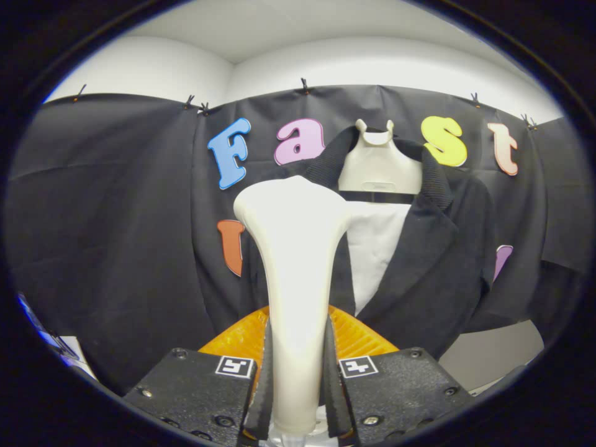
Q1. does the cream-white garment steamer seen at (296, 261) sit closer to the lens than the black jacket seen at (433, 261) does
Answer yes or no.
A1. yes

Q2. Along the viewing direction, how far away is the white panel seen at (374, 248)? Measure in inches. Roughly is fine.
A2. 9 inches

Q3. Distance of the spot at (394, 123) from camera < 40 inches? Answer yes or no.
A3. yes

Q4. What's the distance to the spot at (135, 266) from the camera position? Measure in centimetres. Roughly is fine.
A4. 52 centimetres

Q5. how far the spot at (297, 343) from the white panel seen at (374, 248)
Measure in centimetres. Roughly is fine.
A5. 16 centimetres

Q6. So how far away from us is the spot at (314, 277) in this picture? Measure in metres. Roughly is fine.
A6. 0.12 metres

